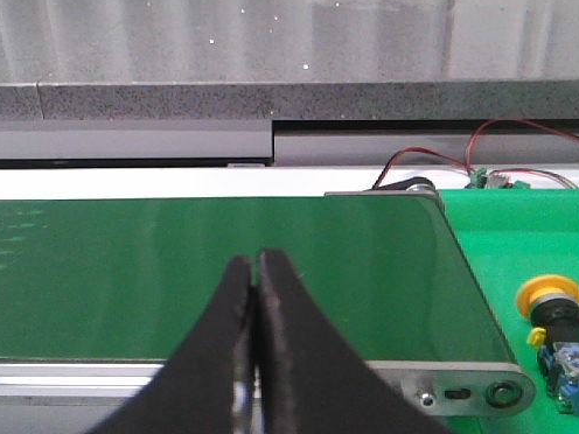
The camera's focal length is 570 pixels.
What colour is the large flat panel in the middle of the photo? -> The panel is dark green.
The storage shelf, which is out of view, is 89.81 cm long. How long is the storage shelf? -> The storage shelf is 89.81 cm long.
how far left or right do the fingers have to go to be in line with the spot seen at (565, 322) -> right by 17.8 cm
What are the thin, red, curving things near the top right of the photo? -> They look like thin red wires or cables.
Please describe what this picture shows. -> A close view from a robot's wrist or hand-held gripper shows a large flat panel with a metal edge on a bright surface, with a dark blurry shape in front, thin wires behind and a small colourful object at the right.
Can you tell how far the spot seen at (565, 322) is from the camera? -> 33.7 cm
